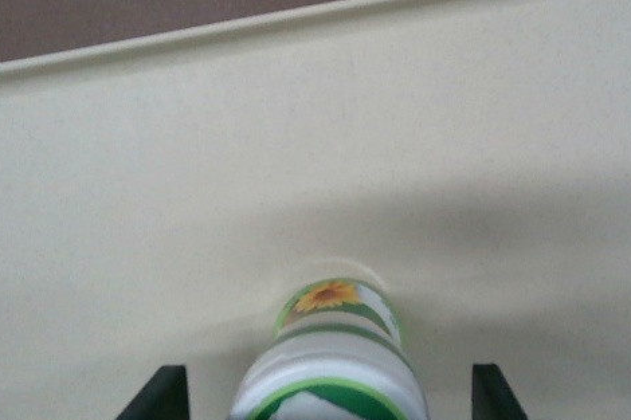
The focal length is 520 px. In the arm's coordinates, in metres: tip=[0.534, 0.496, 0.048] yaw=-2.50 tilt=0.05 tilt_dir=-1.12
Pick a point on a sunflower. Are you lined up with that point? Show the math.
Sunflower: at (333, 293)
Where the gripper would land: (332, 371)
Gap right in the picture: about -0.001 m
Gap up in the picture: about 0.016 m
Picture right, in the arm's axes = (cos(yaw), sin(yaw)) = (cos(-2.50), sin(-2.50)) = (-0.801, -0.598)
Picture up, in the arm's axes = (-sin(yaw), cos(yaw)) = (0.598, -0.801)
Move = gap right * picture right + gap up * picture up = -0.001 * (-0.801, -0.598) + 0.016 * (0.598, -0.801) = (0.010, -0.012) m
New position = tip + move = (0.534, 0.496) + (0.010, -0.012) = (0.544, 0.484) m
Distance to move = sqrt(0.010^2 + (-0.012)^2) = 0.016 m
Lined up (within 0.02 m)? 0.016 < 0.02, so yes
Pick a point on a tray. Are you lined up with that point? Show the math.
Tray: at (526, 145)
Where the gripper would land: (332, 371)
Gap right in the picture: about 0.075 m
Gap up in the picture: about 0.067 m
Picture right, in the arm's axes = (cos(yaw), sin(yaw)) = (cos(-2.50), sin(-2.50)) = (-0.801, -0.598)
Picture up, in the arm's axes = (-sin(yaw), cos(yaw)) = (0.598, -0.801)
Move = gap right * picture right + gap up * picture up = 0.075 * (-0.801, -0.598) + 0.067 * (0.598, -0.801) = (-0.020, -0.099) m
New position = tip + move = (0.534, 0.496) + (-0.020, -0.099) = (0.514, 0.397) m
Distance to move = sqrt((-0.020)^2 + (-0.099)^2) = 0.101 m
Lined up (within 0.02 m)? 0.101 >= 0.02, so no
